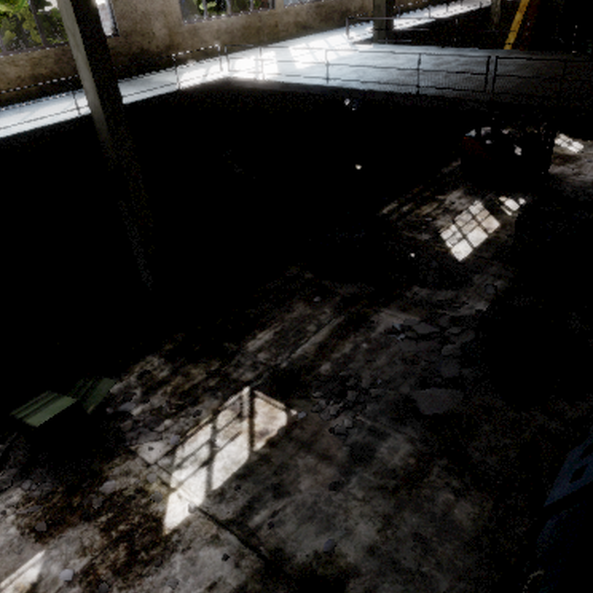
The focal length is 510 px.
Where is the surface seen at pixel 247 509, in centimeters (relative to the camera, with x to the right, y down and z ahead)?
(-68, 307, 711)

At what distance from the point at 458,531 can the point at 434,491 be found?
0.67m

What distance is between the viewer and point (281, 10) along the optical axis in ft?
55.4

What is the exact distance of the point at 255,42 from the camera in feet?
54.0

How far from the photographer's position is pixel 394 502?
6964 mm

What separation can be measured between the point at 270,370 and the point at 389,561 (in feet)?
14.0

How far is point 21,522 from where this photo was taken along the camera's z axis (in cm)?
730

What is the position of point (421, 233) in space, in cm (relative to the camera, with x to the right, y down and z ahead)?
(346, -166, 1396)

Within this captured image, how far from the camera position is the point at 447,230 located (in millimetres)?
13993

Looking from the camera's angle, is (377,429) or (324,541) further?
(377,429)

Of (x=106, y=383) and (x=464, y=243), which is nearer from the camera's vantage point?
(x=106, y=383)

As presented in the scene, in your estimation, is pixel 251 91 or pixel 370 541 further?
pixel 251 91

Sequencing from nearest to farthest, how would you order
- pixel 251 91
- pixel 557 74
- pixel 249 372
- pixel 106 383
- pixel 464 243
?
1. pixel 106 383
2. pixel 249 372
3. pixel 557 74
4. pixel 464 243
5. pixel 251 91

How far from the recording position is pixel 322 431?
8.23 m

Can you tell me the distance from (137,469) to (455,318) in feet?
22.2

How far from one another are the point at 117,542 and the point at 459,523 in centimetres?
469

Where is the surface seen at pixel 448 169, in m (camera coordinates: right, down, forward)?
(5.33, -4.31, 17.87)

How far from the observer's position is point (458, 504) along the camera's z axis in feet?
22.5

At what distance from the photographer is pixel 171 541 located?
6.80 meters

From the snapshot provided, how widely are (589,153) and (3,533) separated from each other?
2003cm

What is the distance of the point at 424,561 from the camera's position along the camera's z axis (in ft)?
20.3

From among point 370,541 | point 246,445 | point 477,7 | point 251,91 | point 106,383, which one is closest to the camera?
point 370,541

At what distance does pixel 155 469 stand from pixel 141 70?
10497mm
